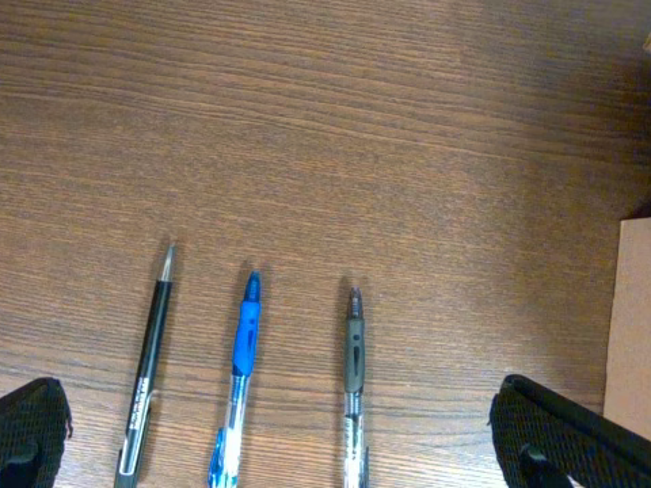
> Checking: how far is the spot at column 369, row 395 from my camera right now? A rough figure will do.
25 cm
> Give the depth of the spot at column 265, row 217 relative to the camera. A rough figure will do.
25 cm
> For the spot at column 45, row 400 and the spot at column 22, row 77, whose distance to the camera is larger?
the spot at column 22, row 77
